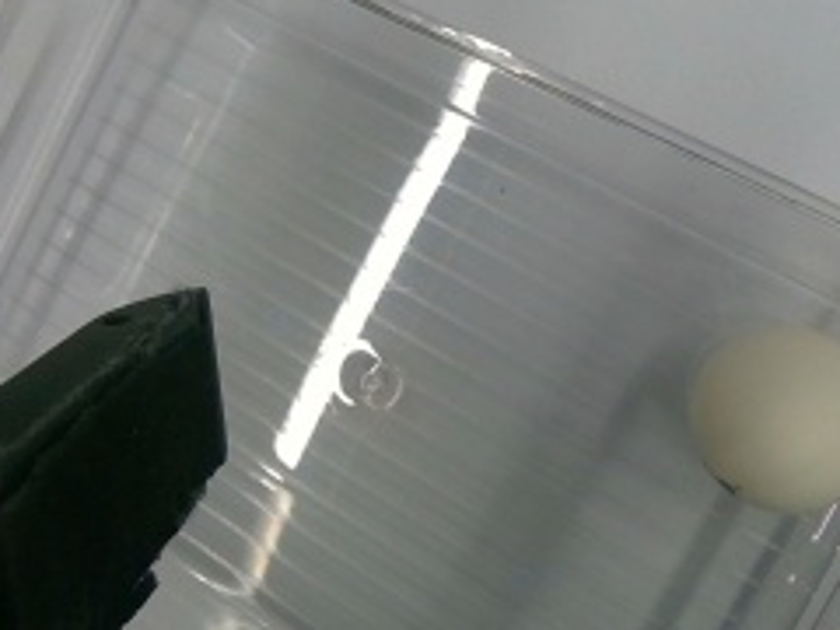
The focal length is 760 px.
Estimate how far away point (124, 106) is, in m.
0.233
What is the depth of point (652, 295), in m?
0.200
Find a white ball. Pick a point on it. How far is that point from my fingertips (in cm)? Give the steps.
Where the fingertips would meet: pixel (590, 316), depth ≈ 11.4 cm
White ball: pixel (785, 397), depth ≈ 16.2 cm
Forward = object depth - fingertip depth = 16.2 - 11.4 = 4.8 cm
Right of the fingertips ≈ 4.6 cm
Down from the fingertips ≈ 2.1 cm
Total distance = √(forward² + right² + down²) = √(4.8² + 4.6² + 2.1²) = 7.0 cm
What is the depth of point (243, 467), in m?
0.222
